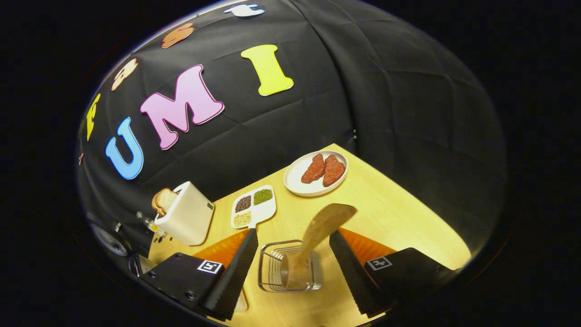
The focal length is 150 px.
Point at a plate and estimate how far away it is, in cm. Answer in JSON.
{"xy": [305, 190], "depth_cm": 41.1}
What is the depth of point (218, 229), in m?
0.411
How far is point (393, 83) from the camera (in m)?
0.408
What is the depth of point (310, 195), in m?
0.378
